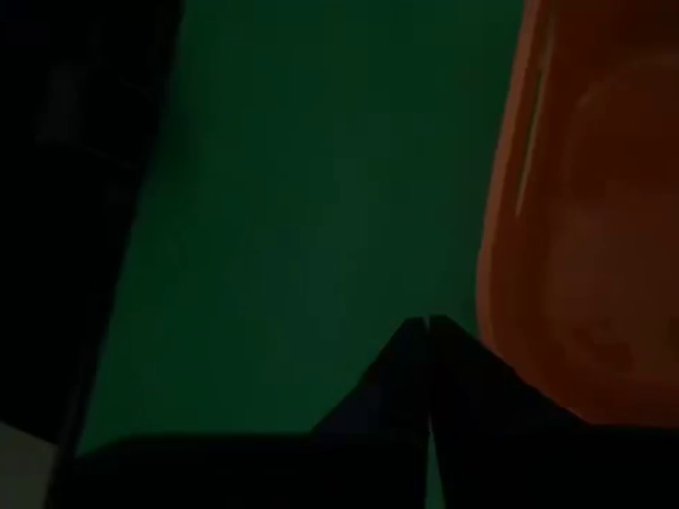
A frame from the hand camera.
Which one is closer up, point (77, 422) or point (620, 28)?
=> point (620, 28)
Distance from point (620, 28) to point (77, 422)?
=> about 32.2 centimetres
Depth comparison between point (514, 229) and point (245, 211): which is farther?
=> point (245, 211)
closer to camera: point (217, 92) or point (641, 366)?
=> point (641, 366)
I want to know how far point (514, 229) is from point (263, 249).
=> about 12.0 centimetres
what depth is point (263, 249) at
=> about 23.5 centimetres
